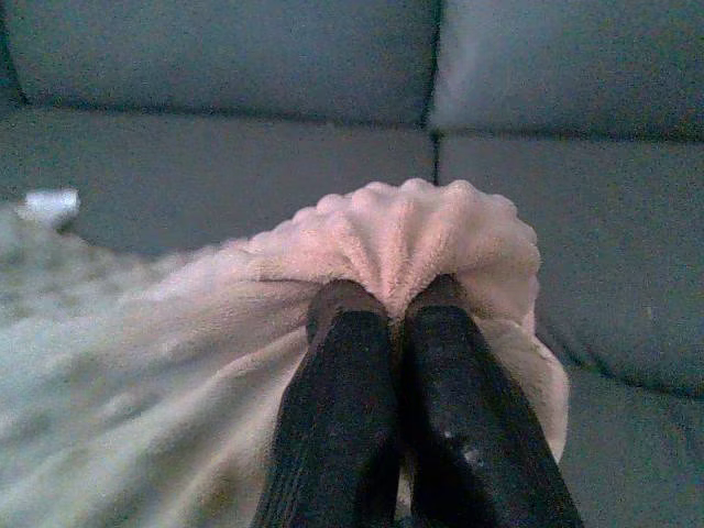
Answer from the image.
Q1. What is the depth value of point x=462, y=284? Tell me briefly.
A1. I'd say 102 mm.

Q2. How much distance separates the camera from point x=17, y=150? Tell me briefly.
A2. The depth is 486 mm.

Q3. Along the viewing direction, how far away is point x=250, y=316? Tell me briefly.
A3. About 106 mm.

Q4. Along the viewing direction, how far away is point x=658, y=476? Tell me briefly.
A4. I'd estimate 247 mm.

